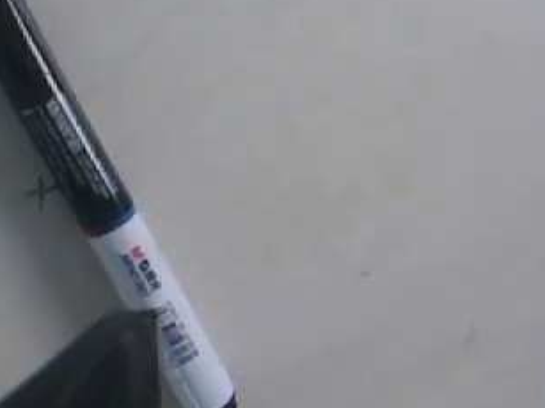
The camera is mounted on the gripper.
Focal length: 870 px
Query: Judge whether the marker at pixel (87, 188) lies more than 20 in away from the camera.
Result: No
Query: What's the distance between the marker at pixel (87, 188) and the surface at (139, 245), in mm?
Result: ~22 mm
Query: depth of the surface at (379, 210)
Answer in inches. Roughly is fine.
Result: Depth: 11 in.
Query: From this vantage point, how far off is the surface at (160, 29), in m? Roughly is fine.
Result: Looks like 0.25 m.
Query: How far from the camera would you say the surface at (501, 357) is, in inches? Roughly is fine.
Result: Maybe 12 in.
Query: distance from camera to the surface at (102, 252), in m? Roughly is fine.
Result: Estimated at 0.24 m.
